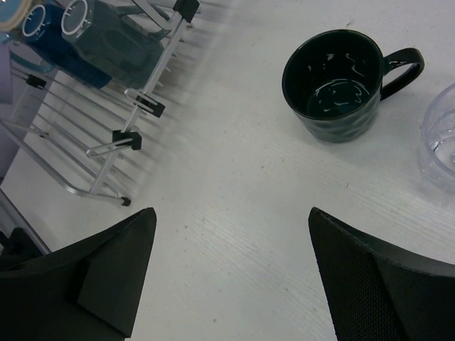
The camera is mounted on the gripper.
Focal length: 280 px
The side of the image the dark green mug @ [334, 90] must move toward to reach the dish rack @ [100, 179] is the left.
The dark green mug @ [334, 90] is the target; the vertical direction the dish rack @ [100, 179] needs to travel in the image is up.
